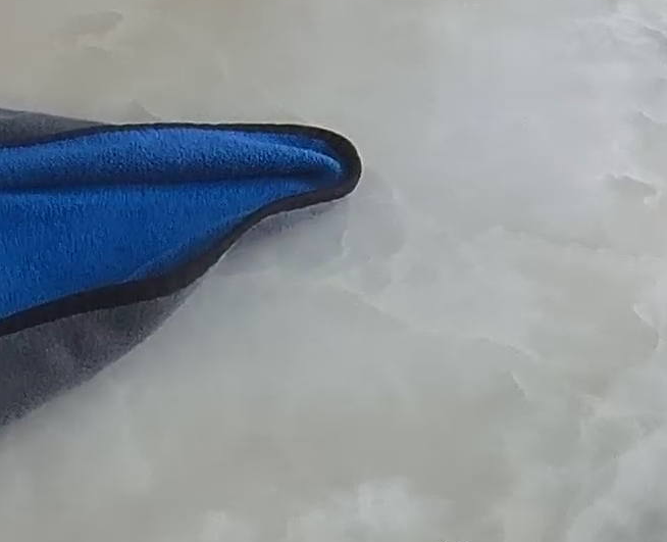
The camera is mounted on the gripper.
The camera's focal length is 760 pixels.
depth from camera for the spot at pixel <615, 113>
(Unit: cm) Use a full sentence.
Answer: From the lens, the spot at pixel <615, 113> is about 47.5 cm away.
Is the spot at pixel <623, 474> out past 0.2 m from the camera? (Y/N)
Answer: Y
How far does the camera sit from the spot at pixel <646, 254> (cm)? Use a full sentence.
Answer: The spot at pixel <646, 254> appears at a camera distance of 38.9 cm.
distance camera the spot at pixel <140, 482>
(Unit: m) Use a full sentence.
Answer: From the viewpoint of this photo, the spot at pixel <140, 482> is 0.278 m away.
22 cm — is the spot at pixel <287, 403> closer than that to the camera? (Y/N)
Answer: N
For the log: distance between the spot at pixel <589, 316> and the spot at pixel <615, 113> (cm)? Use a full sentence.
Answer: The segment joining the spot at pixel <589, 316> and the spot at pixel <615, 113> has a length of 18.3 cm.
